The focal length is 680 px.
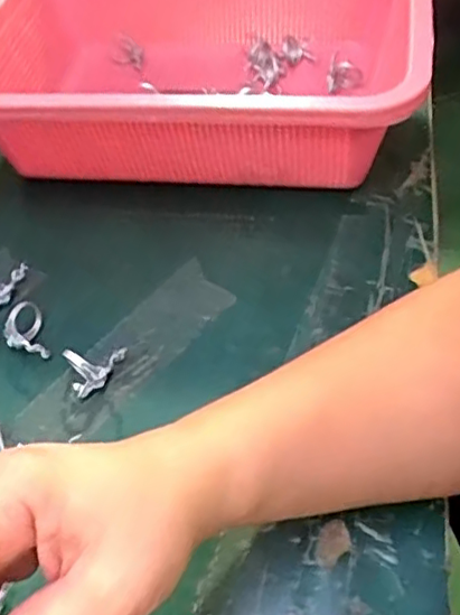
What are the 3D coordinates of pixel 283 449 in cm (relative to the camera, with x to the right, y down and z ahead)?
(1.9, 5.2, 24.8)

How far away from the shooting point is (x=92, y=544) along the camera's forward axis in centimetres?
20.7

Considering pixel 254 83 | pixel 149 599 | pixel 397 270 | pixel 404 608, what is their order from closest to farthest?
pixel 149 599, pixel 404 608, pixel 397 270, pixel 254 83

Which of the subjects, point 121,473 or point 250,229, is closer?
point 121,473

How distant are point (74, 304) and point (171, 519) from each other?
0.210 meters

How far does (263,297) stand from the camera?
1.300 ft

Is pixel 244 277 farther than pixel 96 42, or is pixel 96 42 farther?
pixel 96 42

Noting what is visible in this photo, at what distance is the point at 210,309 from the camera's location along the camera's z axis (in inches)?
15.42

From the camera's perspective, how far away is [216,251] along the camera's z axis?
0.417 m

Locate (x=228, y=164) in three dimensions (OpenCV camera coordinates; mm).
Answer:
(-1, -90, 427)

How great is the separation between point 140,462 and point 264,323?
169 mm

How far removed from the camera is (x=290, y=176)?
0.431m

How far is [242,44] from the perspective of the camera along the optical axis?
0.535 meters

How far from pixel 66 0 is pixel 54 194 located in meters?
0.170

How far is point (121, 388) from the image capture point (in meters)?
0.361

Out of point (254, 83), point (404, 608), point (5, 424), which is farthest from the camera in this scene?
point (254, 83)

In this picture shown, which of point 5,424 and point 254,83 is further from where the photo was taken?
point 254,83

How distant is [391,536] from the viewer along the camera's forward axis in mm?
303

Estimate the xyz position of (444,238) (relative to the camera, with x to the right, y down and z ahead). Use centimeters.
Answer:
(46.4, -15.0, 149.0)

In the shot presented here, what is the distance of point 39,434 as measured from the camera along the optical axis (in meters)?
0.349

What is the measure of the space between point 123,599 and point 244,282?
229 mm

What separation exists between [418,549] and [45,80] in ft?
1.364

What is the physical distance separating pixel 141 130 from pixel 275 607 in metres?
0.262
